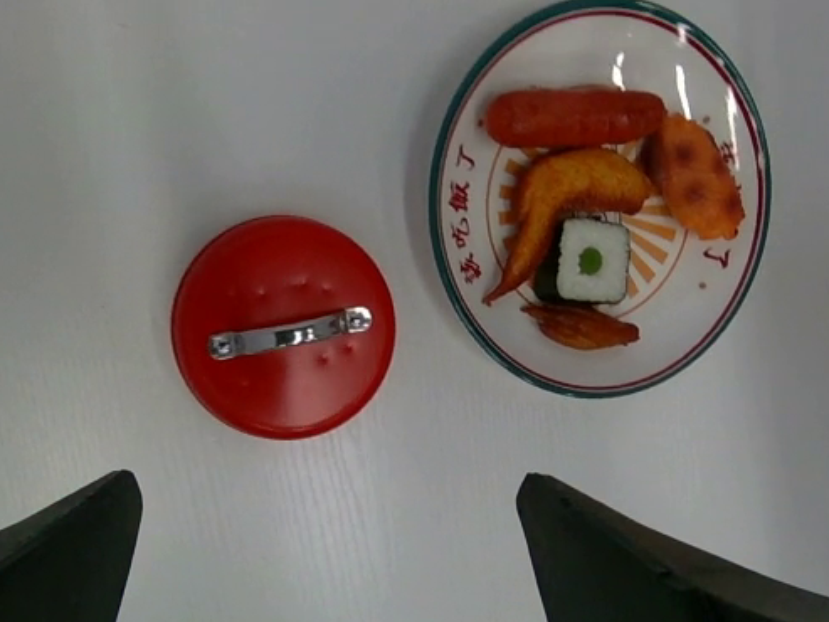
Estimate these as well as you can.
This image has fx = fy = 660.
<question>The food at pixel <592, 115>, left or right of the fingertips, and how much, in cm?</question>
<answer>right by 12.2 cm</answer>
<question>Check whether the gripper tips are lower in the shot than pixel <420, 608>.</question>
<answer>no</answer>
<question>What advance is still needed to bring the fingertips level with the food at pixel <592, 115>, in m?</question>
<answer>0.230 m</answer>
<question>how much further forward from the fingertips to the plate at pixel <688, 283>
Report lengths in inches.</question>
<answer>8.3 in</answer>
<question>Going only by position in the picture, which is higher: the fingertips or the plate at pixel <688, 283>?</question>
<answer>the plate at pixel <688, 283></answer>
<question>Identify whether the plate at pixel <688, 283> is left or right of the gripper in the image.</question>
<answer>right</answer>
